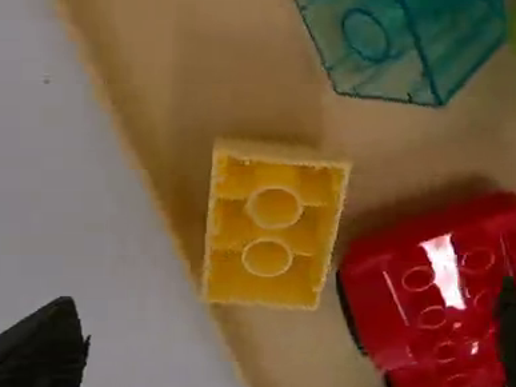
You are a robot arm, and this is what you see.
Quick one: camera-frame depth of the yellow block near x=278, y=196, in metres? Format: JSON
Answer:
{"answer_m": 0.133}
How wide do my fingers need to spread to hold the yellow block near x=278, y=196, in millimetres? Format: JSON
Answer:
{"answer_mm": 32}
